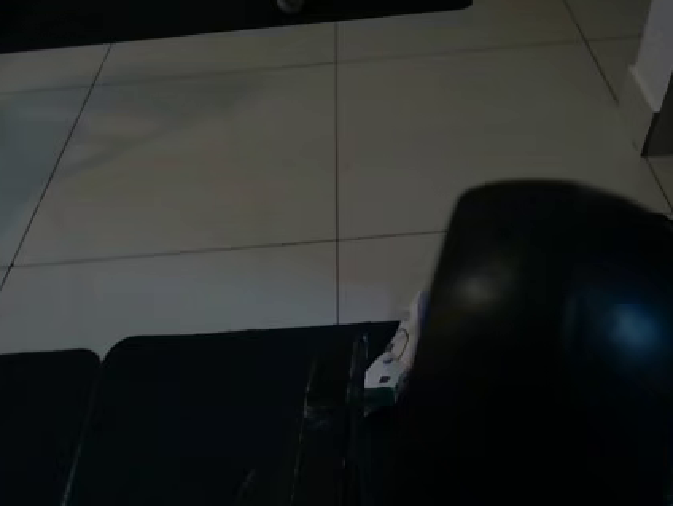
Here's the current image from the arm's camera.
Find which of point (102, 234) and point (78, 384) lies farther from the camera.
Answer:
point (102, 234)
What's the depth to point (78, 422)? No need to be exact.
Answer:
75 cm
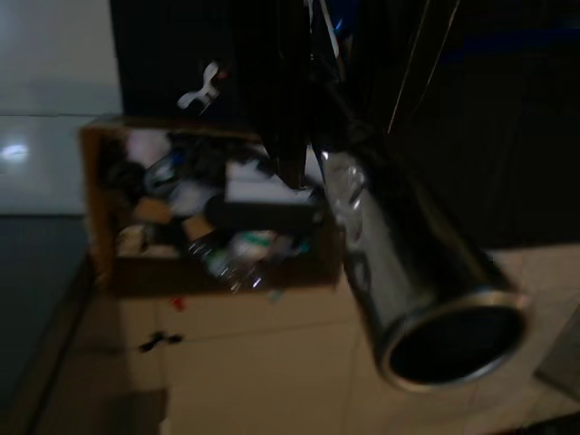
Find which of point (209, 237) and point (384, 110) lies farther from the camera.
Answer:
point (209, 237)
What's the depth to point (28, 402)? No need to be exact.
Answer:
31 cm
